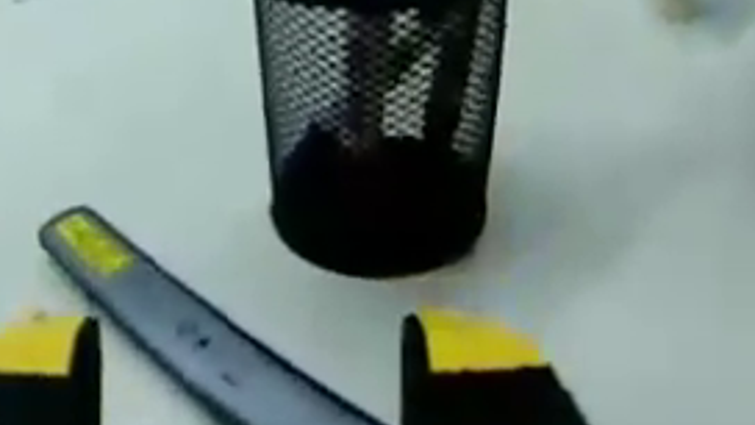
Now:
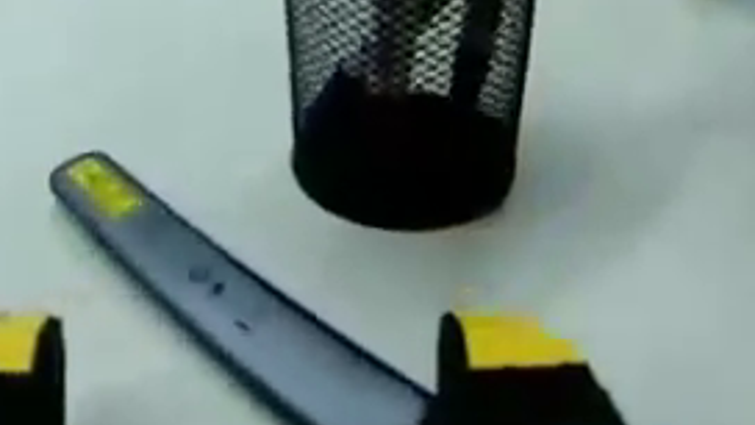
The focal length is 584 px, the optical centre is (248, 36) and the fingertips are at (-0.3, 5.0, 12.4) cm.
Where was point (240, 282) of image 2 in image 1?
[227, 337]
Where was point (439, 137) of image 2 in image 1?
[411, 191]
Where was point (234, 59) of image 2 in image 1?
[213, 100]
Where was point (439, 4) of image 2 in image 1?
[409, 61]
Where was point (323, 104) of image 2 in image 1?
[299, 157]
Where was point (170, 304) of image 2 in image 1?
[161, 357]
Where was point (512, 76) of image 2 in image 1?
[482, 122]
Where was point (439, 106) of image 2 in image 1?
[413, 150]
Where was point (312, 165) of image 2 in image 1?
[290, 217]
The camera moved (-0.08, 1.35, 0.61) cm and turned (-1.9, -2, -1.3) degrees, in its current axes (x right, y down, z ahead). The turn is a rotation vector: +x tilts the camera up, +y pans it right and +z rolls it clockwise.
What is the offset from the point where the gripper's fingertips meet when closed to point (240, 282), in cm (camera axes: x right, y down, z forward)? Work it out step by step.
Match in image 1: (227, 337)
Lens distortion: too large to triangulate
Depth by eye ≈ 13.8 cm
Right of the camera ≈ -0.2 cm
Down from the camera ≈ 6.2 cm
From the fingertips = (right, down, depth) − fingertips = (-0.2, 6.2, 13.8) − (-0.3, 5.0, 12.4) = (0.1, 1.2, 1.4) cm
Would closing now pinch that exact spot? maybe
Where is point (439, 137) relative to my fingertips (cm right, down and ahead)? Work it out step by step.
Match in image 1: (411, 191)
Lens distortion: too large to triangulate
Depth by eye ≈ 15.5 cm
Right of the camera ≈ 5.3 cm
Down from the camera ≈ 2.8 cm
From the fingertips = (right, down, depth) − fingertips = (5.3, 2.8, 15.5) − (-0.3, 5.0, 12.4) = (5.6, -2.2, 3.1) cm
Would closing now pinch that exact spot? no
